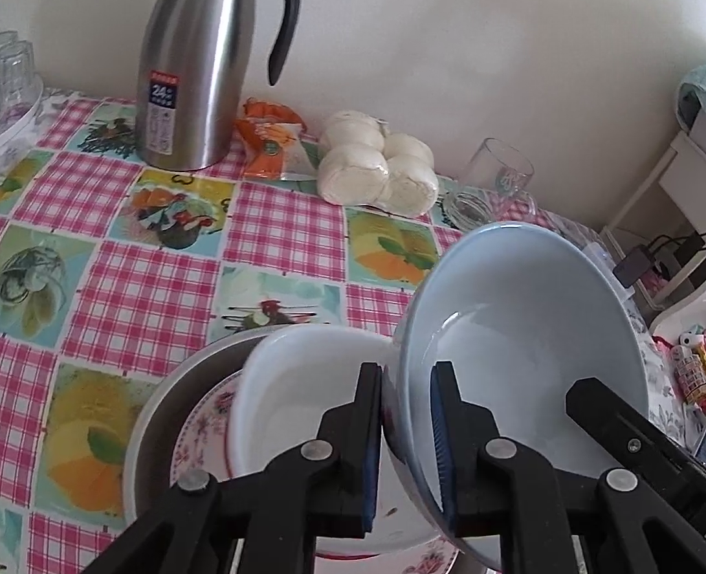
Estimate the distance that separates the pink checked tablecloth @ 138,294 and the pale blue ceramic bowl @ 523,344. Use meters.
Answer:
0.302 m
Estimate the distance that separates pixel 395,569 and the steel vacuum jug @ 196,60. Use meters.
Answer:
0.454 m
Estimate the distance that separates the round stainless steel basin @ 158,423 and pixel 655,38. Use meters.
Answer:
0.811 m
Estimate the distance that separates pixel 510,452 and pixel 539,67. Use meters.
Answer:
0.609 m
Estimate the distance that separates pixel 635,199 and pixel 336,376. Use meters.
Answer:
0.759 m
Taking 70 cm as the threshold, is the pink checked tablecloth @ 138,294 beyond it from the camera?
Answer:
no
